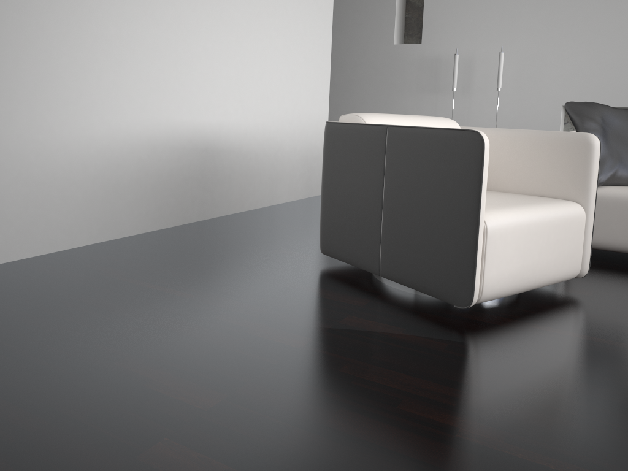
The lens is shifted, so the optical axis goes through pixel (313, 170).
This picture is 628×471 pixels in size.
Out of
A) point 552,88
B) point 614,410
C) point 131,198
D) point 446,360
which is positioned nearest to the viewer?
point 614,410

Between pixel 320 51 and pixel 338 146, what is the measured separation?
2.29 metres

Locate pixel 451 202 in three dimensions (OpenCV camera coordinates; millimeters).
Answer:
(474, 108, 1859)

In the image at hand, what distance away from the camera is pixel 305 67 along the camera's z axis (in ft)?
14.1

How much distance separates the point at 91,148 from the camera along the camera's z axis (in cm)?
264

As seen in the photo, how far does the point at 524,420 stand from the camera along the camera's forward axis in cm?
125

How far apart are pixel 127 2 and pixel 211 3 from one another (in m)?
0.65

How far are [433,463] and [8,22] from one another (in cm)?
225

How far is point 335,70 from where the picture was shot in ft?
20.3

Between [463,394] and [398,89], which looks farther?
[398,89]

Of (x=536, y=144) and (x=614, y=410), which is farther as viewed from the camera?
(x=536, y=144)

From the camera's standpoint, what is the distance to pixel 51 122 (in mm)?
2450

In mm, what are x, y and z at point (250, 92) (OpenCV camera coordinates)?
(-436, -535, 3711)

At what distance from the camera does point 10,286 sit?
2.03 m

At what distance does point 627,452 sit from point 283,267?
5.01ft

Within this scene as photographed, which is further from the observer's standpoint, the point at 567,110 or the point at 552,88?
the point at 552,88

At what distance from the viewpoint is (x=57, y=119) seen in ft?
8.13

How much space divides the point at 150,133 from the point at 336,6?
3769 mm

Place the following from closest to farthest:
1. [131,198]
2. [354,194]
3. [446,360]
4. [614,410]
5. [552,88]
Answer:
[614,410], [446,360], [354,194], [131,198], [552,88]

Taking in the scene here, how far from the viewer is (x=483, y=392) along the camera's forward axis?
138 centimetres

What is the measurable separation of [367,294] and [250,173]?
1863mm

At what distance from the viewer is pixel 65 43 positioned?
2480 mm

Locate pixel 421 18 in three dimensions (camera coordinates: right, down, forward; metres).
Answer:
(1.18, -1.68, 5.94)
